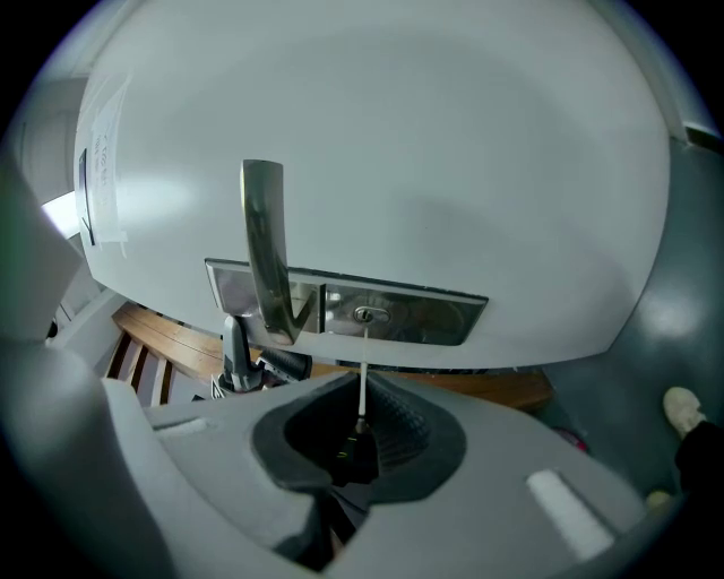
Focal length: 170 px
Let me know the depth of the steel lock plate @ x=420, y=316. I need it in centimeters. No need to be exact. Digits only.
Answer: 18
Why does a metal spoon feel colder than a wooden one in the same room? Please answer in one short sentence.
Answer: Metal conducts heat away from your hand faster than wood does.
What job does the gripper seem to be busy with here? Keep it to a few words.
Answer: Using a key in a lock
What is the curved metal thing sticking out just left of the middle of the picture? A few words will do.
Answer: A door's lever handle
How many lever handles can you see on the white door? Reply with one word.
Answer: One
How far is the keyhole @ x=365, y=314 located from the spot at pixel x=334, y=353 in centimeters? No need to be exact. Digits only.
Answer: 8
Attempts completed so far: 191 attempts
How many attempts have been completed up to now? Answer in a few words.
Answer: 191 attempts
